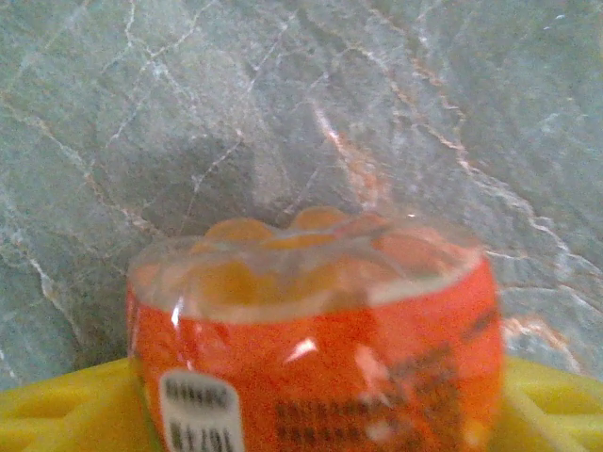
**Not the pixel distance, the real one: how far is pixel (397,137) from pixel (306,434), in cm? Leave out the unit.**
8.1

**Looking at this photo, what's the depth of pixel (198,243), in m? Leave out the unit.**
0.092

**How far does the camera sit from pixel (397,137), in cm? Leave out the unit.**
10.6

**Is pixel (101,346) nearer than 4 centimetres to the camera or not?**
No

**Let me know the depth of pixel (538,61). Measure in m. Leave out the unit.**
0.115

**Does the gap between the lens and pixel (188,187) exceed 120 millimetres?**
No

